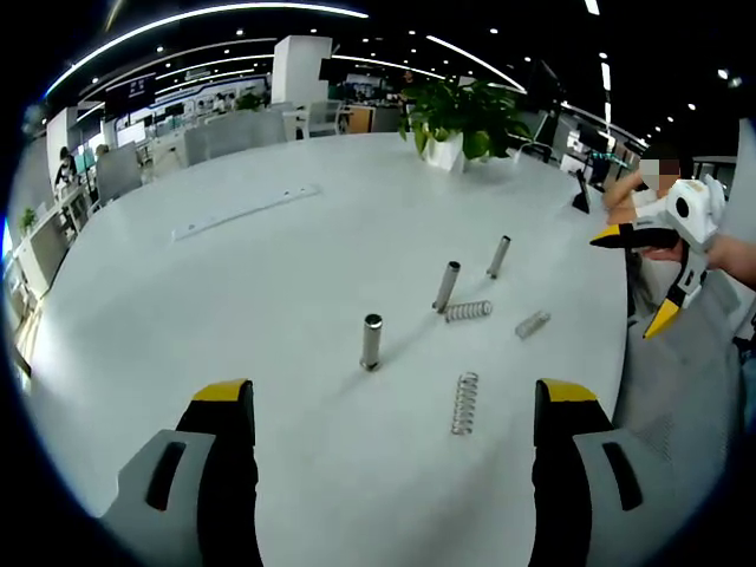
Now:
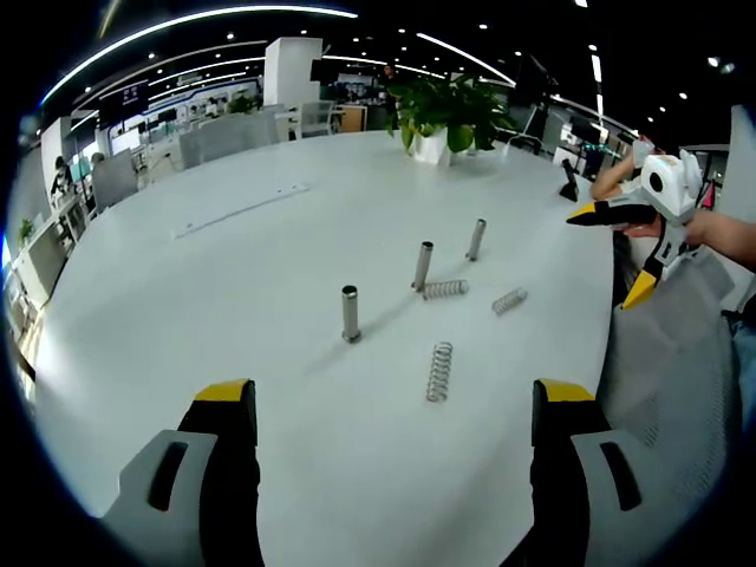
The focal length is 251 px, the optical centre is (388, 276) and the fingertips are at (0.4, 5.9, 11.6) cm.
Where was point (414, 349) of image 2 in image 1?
[437, 376]
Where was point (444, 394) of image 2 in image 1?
[469, 428]
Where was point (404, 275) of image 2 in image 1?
[424, 294]
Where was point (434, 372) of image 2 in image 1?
[459, 405]
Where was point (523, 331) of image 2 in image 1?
[545, 355]
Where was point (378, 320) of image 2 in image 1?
[398, 344]
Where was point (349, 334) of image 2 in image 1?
[367, 362]
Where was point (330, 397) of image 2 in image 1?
[348, 431]
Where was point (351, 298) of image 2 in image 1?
[375, 329]
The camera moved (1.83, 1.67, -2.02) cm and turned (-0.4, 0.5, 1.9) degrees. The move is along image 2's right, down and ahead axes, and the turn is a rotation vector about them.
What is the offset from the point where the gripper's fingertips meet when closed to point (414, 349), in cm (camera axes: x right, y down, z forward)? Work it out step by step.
In image 1: (437, 376)
Lens distortion: too large to triangulate
Depth ≈ 21.3 cm
Right of the camera ≈ 2.3 cm
Down from the camera ≈ 6.4 cm
Offset = (right, down, depth) - fingertips = (2.3, 6.4, 21.3) - (0.4, 5.9, 11.6) = (1.9, 0.5, 9.7) cm
Between the fingers? no
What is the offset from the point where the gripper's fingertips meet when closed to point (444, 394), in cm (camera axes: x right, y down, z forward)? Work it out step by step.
In image 1: (469, 428)
Lens distortion: too large to triangulate
Depth ≈ 18.1 cm
Right of the camera ≈ 4.5 cm
Down from the camera ≈ 9.4 cm
Offset = (right, down, depth) - fingertips = (4.5, 9.4, 18.1) - (0.4, 5.9, 11.6) = (4.1, 3.5, 6.5) cm
Between the fingers? no
